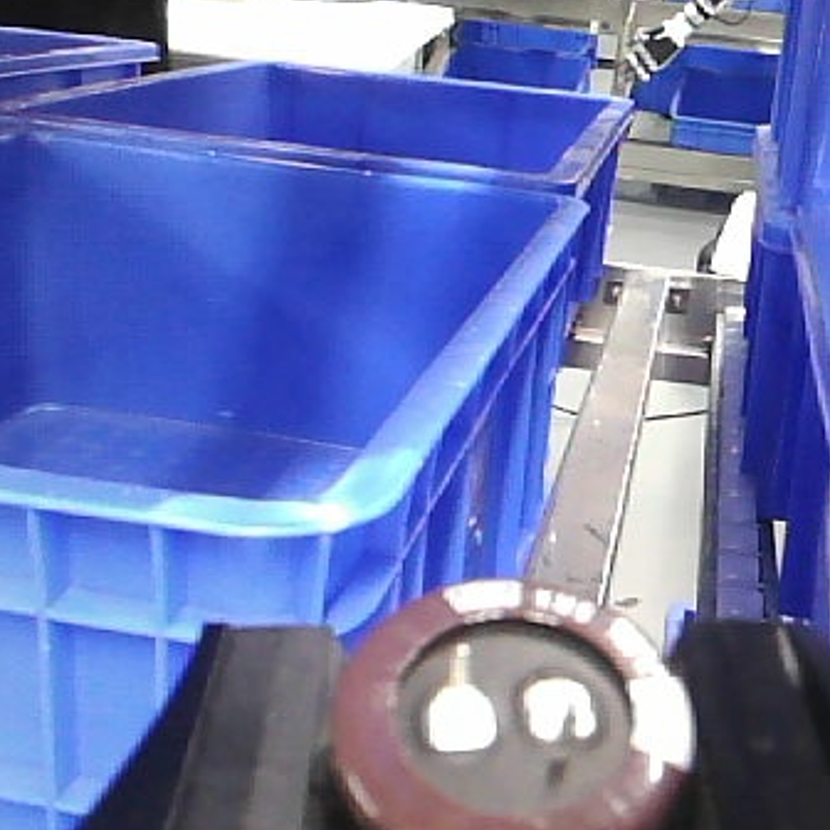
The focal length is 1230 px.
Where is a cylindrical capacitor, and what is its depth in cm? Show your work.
Pixel: (512, 727)
Endpoints: (344, 796), (675, 796)
Span in the image = 675 - 344 = 331 px
True span ≈ 2.3 cm
Distance = focal length × true span / span in the image = 1230 × 2.3 / 331 = 8.5 cm
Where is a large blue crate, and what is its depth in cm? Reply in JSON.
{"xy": [243, 421], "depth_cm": 69.9}
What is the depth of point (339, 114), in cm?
110.9
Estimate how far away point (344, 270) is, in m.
0.657
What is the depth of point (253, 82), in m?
1.057
